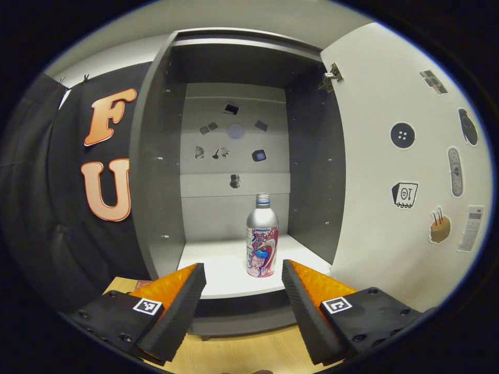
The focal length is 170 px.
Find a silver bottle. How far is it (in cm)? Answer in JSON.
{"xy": [262, 239], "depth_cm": 30.2}
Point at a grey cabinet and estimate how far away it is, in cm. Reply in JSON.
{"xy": [155, 208], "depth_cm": 26.6}
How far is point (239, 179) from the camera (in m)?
0.530
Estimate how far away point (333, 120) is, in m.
0.314
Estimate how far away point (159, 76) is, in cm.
21.0
